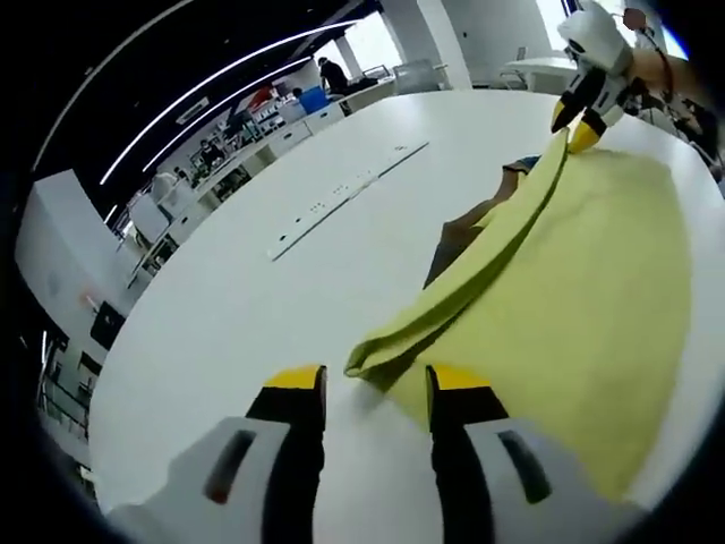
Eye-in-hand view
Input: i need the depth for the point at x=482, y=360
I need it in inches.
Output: about 4.6 in
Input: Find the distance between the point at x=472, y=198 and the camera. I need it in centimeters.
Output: about 21.4 cm
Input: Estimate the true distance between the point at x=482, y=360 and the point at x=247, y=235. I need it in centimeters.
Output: about 40.1 cm
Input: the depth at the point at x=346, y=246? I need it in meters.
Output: about 0.239 m
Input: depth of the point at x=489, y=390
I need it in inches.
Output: about 3.1 in
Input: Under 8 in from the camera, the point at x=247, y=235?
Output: no
